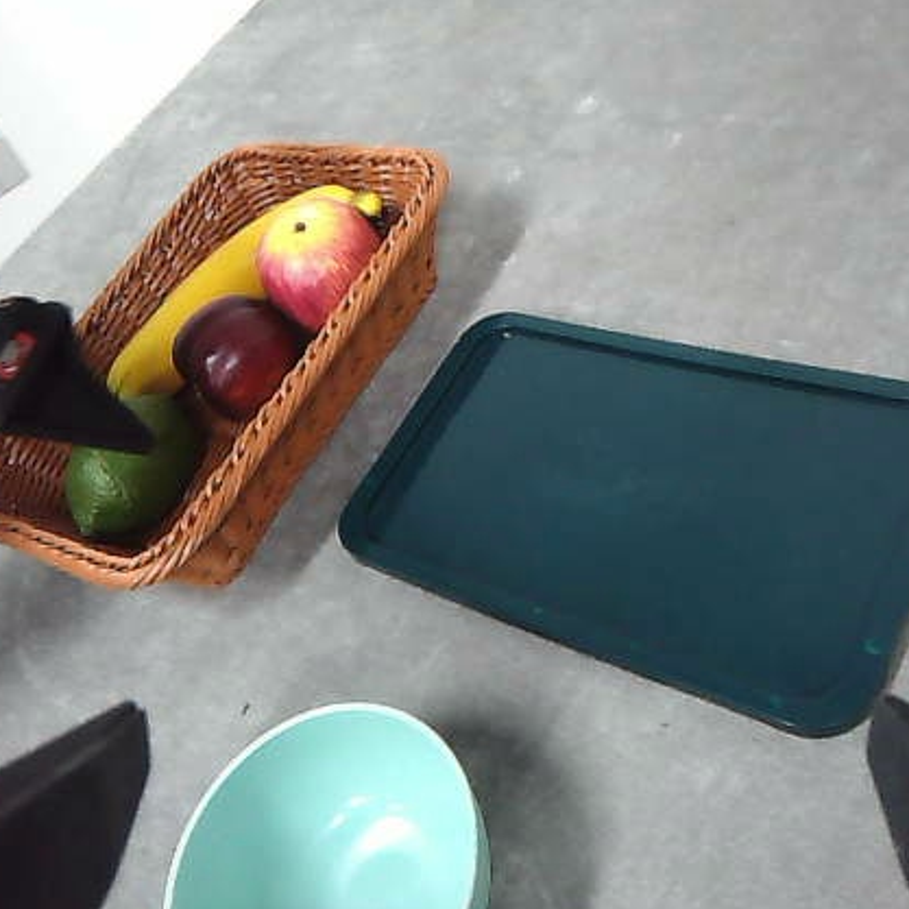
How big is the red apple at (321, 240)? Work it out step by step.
True span ≈ 6.9 cm
Endpoints: (275, 304), (350, 203)
Span in the image = sqrt((350 - 275)^2 + (304 - 203)^2) = 126 px
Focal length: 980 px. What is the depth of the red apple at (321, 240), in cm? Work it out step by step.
Distance from the camera = focal length * true span / span in the image = 980 * 6.9 / 126 = 53.7 cm
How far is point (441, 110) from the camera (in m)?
0.70
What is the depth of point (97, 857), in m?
0.11
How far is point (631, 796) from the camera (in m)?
0.37
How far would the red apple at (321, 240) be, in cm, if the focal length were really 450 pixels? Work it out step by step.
Distance from the camera = focal length * true span / span in the image = 450 * 6.9 / 126 = 24.6 cm
